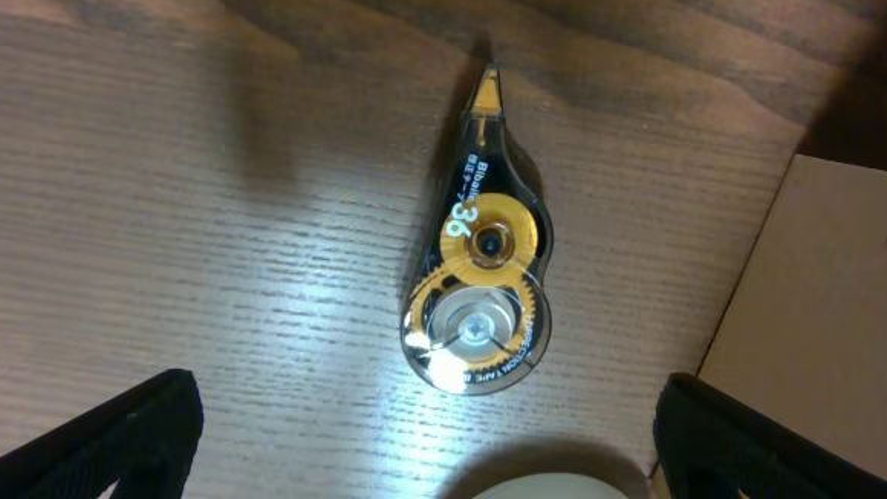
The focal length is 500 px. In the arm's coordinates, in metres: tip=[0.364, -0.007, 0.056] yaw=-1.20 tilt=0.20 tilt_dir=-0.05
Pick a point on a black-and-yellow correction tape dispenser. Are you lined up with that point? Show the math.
Black-and-yellow correction tape dispenser: pixel (476, 317)
Spot straight below the gripper: (405, 275)
Error right in the image ~ 0.021 m
Error up in the image ~ -0.009 m
Image right, in the arm's axes = (cos(yaw), sin(yaw)) = (cos(-1.20), sin(-1.20)) = (0.362, -0.932)
Image up, in the arm's axes = (-sin(yaw), cos(yaw)) = (0.932, 0.362)
Move = error right * image right + error up * image up = 0.021 * (0.362, -0.932) + (-0.009) * (0.932, 0.362) = (-0.001, -0.023) m
New position = tip + move = (0.364, -0.007) + (-0.001, -0.023) = (0.363, -0.030) m
Distance to move = sqrt((-0.001)**2 + (-0.023)**2) = 0.023 m
Lined up (within 0.02 m)? 0.023 >= 0.02, so no
